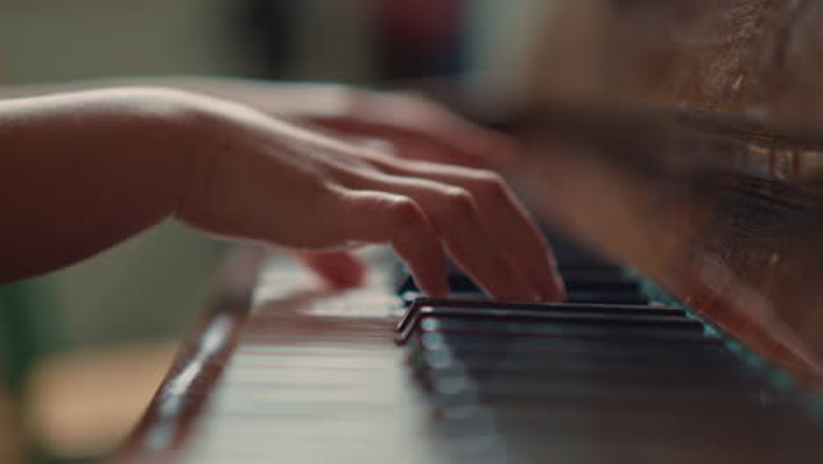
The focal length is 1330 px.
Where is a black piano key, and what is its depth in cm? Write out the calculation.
Position in the image: (575, 366)
Edges: (410, 359), (755, 373)
Apparent span = sqrt((755 - 410)^2 + (373 - 359)^2) = 345 px
Physical span: about 9.0 cm
Depth = focal length * physical span / apparent span = 1330 * 9.0 / 345 = 34.7 cm
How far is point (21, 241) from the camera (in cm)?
37.0
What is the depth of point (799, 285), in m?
0.353
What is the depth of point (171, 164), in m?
0.390
